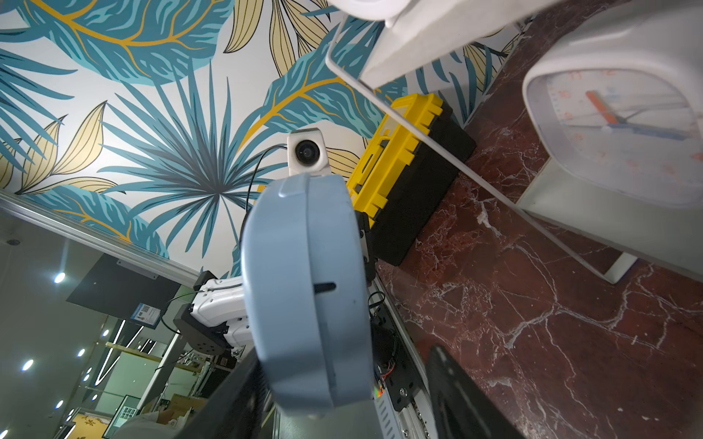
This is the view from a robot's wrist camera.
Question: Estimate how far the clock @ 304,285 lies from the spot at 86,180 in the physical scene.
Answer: 0.802 m.

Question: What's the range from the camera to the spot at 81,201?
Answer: 0.603 m.

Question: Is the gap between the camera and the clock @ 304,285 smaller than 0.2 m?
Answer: Yes.

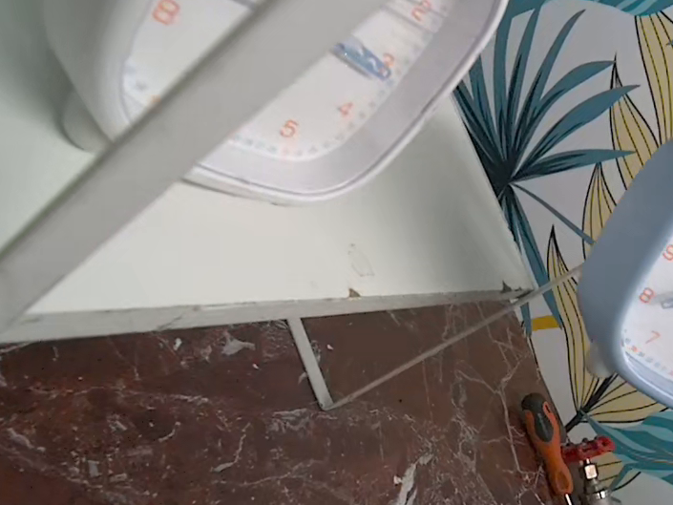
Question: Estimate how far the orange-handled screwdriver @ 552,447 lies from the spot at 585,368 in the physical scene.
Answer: 0.173 m.

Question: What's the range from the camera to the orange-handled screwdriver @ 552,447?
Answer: 0.613 m.

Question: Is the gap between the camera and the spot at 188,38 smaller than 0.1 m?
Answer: No.

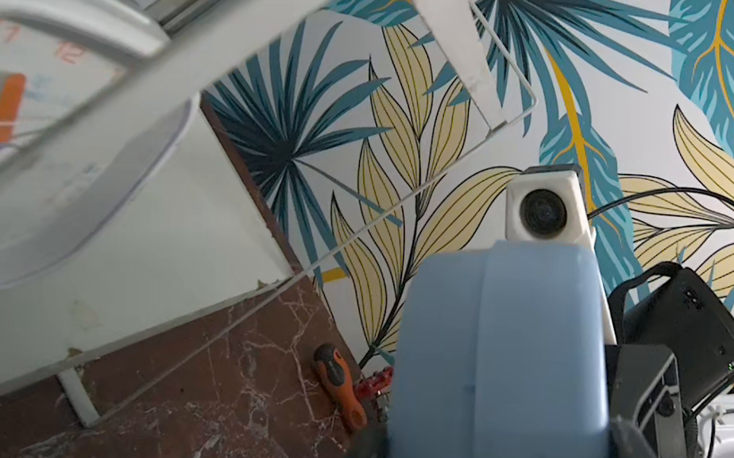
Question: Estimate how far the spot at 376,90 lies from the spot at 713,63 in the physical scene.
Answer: 0.503 m.

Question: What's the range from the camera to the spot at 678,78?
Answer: 0.674 m.

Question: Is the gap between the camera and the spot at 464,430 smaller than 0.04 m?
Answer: No.

